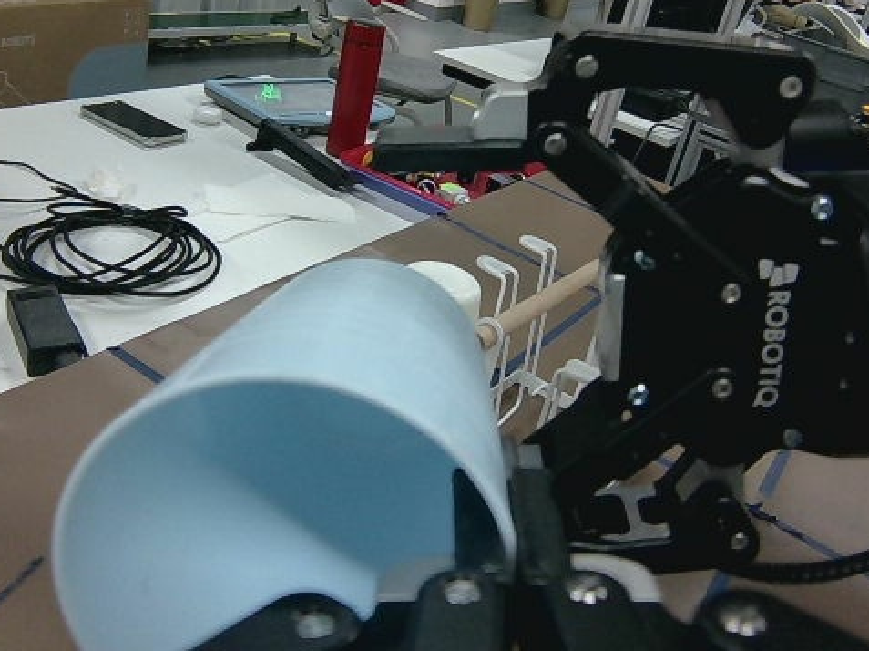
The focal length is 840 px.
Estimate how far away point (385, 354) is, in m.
0.150
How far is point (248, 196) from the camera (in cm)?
117.0
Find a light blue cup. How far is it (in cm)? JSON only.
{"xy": [288, 464], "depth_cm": 18.8}
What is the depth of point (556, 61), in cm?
19.1
